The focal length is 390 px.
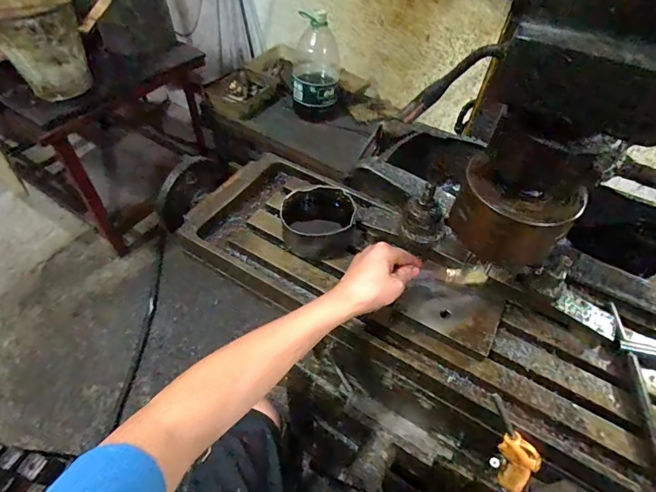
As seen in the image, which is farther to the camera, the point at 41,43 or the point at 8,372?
the point at 8,372

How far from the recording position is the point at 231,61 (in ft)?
6.671

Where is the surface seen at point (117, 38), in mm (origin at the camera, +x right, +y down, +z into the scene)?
(-681, -669, 1263)

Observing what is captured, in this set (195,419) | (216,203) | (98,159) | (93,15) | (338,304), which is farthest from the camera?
(98,159)

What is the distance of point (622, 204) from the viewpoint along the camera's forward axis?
2.309 feet

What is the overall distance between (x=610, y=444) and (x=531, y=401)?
3.48 inches

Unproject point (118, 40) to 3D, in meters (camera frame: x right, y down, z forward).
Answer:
(-0.682, -0.668, 1.270)

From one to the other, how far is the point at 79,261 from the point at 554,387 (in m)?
1.689

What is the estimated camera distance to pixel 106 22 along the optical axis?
1.209 metres

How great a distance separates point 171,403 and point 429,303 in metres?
0.334

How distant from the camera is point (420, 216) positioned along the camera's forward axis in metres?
0.516

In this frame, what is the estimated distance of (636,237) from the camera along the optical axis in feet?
2.260

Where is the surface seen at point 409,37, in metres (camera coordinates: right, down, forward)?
(0.336, -0.857, 1.607)

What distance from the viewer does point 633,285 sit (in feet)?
1.804

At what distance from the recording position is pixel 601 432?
447mm

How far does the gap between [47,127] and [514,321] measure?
1300 millimetres

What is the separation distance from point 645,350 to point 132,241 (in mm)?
1671

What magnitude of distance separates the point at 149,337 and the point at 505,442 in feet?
4.174

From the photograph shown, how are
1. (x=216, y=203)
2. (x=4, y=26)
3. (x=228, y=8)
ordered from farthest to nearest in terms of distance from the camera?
1. (x=228, y=8)
2. (x=4, y=26)
3. (x=216, y=203)

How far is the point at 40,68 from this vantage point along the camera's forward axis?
3.551 feet

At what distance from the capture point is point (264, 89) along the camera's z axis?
5.216 feet

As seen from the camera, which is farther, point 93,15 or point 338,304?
point 93,15

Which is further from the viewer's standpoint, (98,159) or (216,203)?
(98,159)
